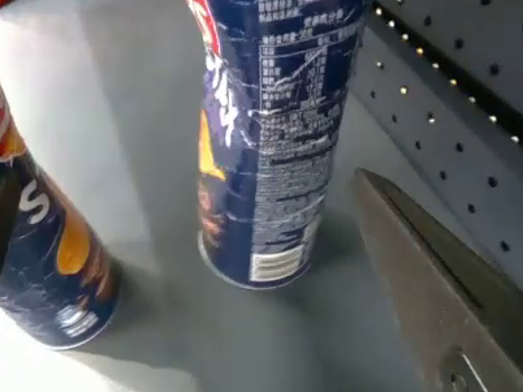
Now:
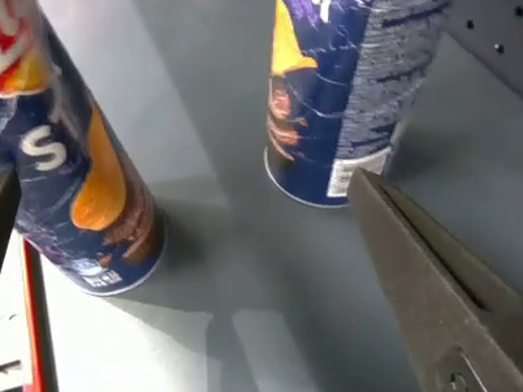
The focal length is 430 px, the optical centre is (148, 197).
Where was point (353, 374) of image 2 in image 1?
out of view
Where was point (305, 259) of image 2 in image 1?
[226, 340]
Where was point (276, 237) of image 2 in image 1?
[202, 315]
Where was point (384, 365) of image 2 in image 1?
out of view
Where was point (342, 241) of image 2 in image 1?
[262, 323]
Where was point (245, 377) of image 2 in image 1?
out of view
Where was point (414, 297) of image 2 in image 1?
on the gripper
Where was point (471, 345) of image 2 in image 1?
on the gripper
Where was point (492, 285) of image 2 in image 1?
on the gripper
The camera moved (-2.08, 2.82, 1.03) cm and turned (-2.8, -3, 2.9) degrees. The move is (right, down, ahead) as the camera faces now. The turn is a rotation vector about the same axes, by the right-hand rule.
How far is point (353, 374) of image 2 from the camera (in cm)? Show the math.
Match in image 1: out of view, so can't triangulate
Depth ≈ 17.2 cm
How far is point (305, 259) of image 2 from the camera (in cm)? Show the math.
Match in image 1: (226, 340)
Lens distortion: small
With the camera's turn undone = (226, 340) rotated by (2.8, 3, -2.9) degrees = (255, 314)
Disparity in y = 314 - 259 = 55 px
Pixels from centre = 314 - 197 = 117 px
Depth = (focal length · move down - pixels from centre · move ahead) / disparity = (430 · 2.82 - 117 · 1.03) / 55 = (1212.6 - 120.51) / 55 = 1092.09 / 55 = 19.9 cm
